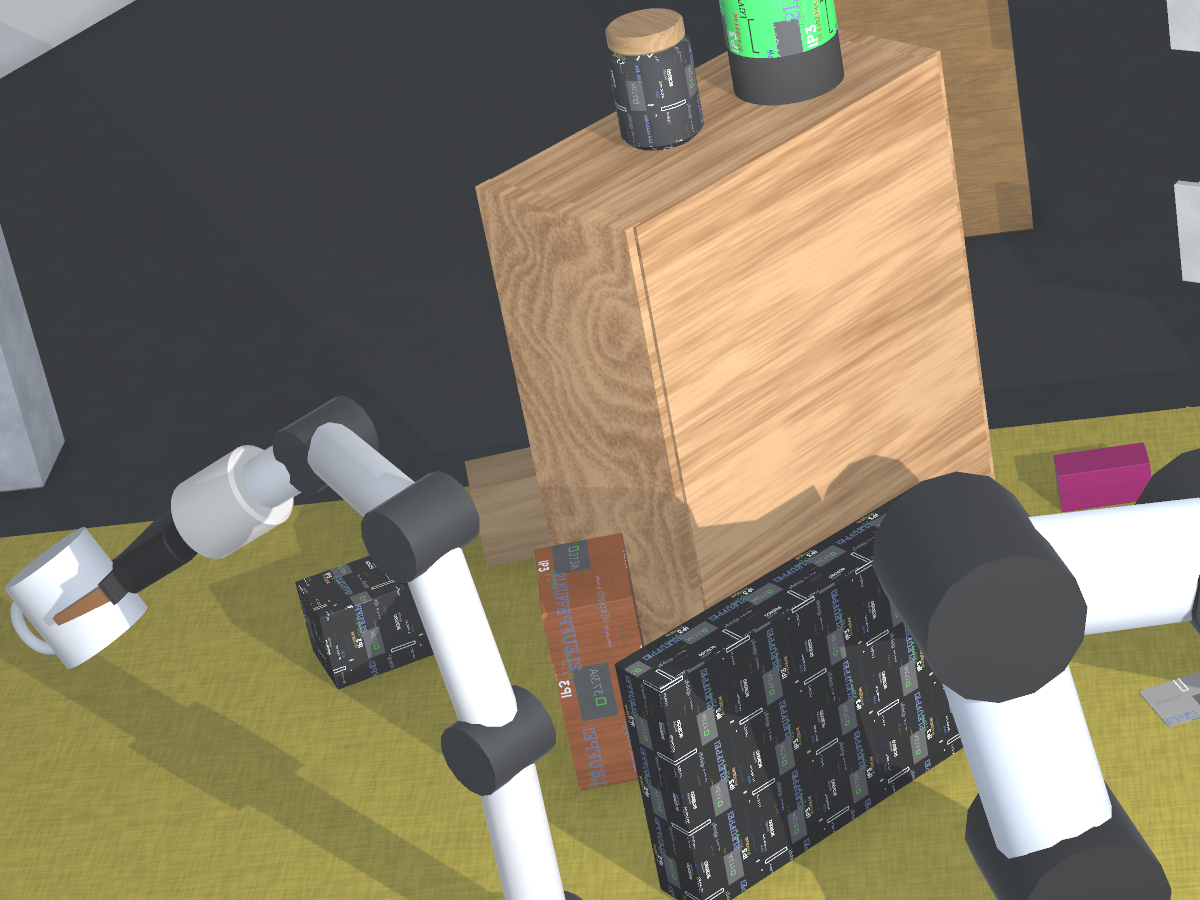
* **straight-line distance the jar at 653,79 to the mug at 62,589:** 0.61 metres
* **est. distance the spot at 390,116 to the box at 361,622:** 3.09 metres
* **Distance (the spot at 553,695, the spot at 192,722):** 0.31 metres
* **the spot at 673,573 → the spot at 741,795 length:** 0.26 metres
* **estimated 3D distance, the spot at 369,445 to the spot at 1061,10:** 3.42 metres
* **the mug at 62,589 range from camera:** 2.41 metres
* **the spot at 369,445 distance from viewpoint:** 2.22 metres
